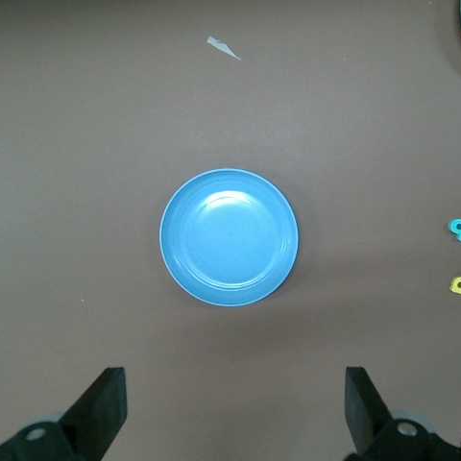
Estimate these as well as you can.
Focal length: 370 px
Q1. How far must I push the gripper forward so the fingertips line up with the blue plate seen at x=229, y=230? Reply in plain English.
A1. Only counting the approach direction, the blue plate seen at x=229, y=230 is forward of the fingertip plane by 39.0cm.

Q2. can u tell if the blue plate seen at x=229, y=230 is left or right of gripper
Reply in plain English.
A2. Horizontally, the blue plate seen at x=229, y=230 is offset from the gripper to the left.

